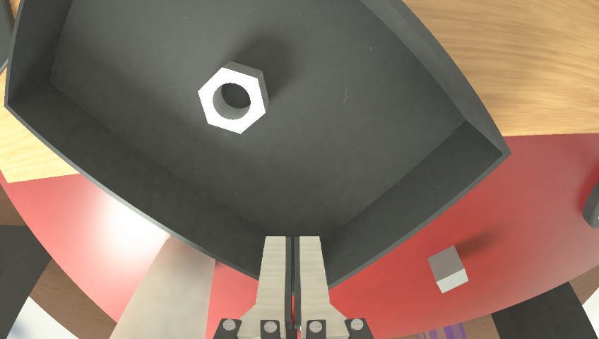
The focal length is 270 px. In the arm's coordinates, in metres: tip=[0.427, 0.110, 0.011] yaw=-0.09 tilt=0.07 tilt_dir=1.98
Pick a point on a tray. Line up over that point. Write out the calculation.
Tray: pixel (299, 167)
Going straight down, the gripper lands at: (295, 172)
Gap right in the picture ≈ 0.002 m
Gap up in the picture ≈ 0.004 m
Picture right, in the arm's axes = (cos(yaw), sin(yaw)) = (cos(-0.09), sin(-0.09)) = (0.996, -0.090)
Picture up, in the arm's axes = (-sin(yaw), cos(yaw)) = (0.090, 0.996)
Move = gap right × picture right + gap up × picture up = 0.002 × (0.996, -0.090) + 0.004 × (0.090, 0.996) = (0.002, 0.004) m
Goal = tip + move = (0.427, 0.110) + (0.002, 0.004) = (0.429, 0.114) m
Distance to move = √(0.002² + 0.004²) = 0.004 m
Already lined up (within 0.02 m)? 0.004 < 0.02, so yes
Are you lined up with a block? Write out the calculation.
Block: pixel (448, 269)
Going straight down, the gripper lands at: (295, 172)
Gap right in the picture ≈ 0.138 m
Gap up in the picture ≈ -0.090 m
Picture right, in the arm's axes = (cos(yaw), sin(yaw)) = (cos(-0.09), sin(-0.09)) = (0.996, -0.090)
Picture up, in the arm's axes = (-sin(yaw), cos(yaw)) = (0.090, 0.996)
Move = gap right × picture right + gap up × picture up = 0.138 × (0.996, -0.090) + (-0.090) × (0.090, 0.996) = (0.129, -0.102) m
Goal = tip + move = (0.427, 0.110) + (0.129, -0.102) = (0.556, 0.008) m
Distance to move = √(0.129² + (-0.102)²) = 0.164 m
Lined up (within 0.02 m)? 0.164 ≥ 0.02, so no
